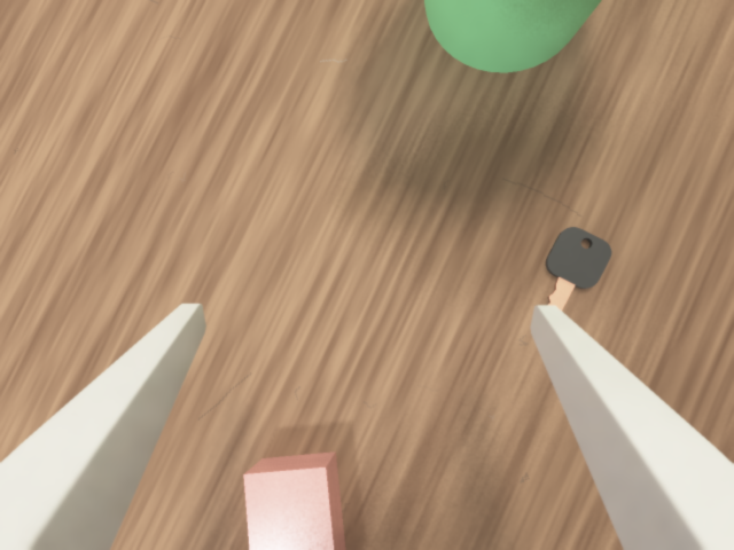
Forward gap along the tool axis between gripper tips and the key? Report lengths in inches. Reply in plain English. 2.4 inches forward.
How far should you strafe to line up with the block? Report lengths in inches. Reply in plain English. Should be 1.0 inches left.
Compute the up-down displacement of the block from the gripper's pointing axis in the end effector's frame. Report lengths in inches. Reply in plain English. The block is 3.2 inches down.
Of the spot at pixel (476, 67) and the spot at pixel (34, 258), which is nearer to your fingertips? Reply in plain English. Pretty sure it's the spot at pixel (476, 67).
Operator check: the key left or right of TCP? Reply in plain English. I'd say right.
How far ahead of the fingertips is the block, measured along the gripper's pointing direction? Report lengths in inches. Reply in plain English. Still 0.3 inches.
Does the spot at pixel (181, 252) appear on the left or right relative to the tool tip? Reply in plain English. Going by the photo, left.
